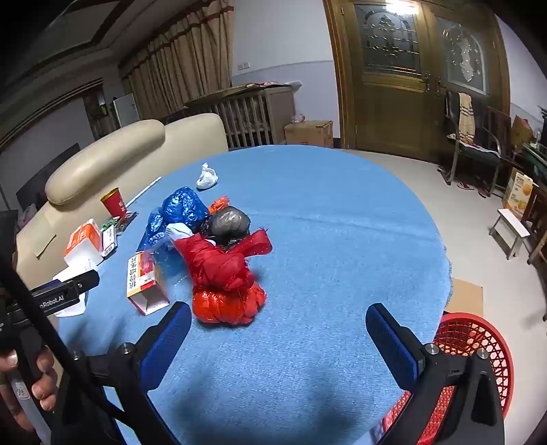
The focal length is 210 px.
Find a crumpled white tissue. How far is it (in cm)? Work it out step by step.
Position in the image: (207, 178)
Endpoints: (203, 190), (212, 168)
Apparent size = √((212 - 203)² + (190 - 168)²) = 24 px
Actual size ≈ 5.9 cm
Distance = focal length × actual size / apparent size = 210 × 5.9 / 24 = 51.6 cm
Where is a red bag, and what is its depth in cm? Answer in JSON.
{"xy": [225, 283], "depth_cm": 18.5}
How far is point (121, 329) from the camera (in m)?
0.23
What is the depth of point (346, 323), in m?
0.20
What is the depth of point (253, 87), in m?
1.65
